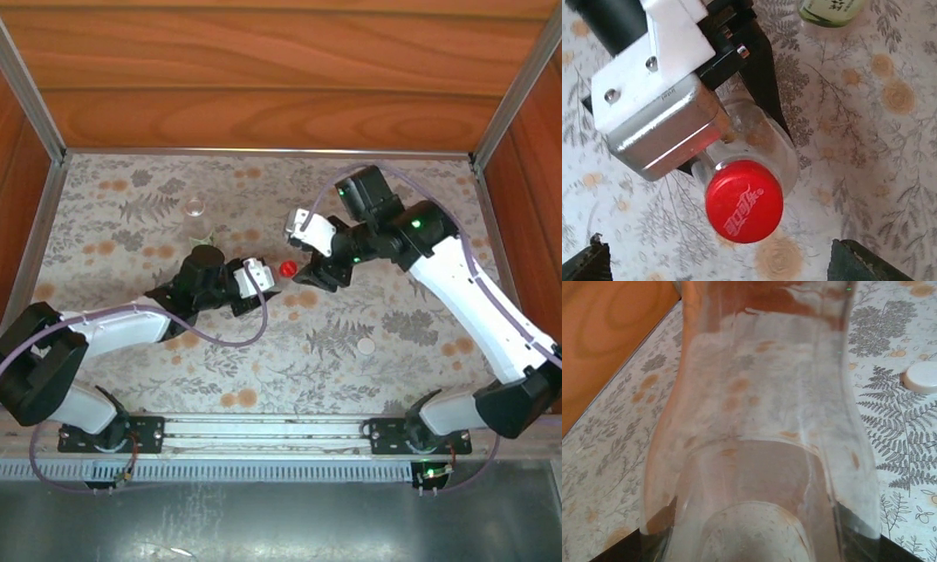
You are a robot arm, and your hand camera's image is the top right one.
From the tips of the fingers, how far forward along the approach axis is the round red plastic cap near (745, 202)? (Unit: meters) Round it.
0.04
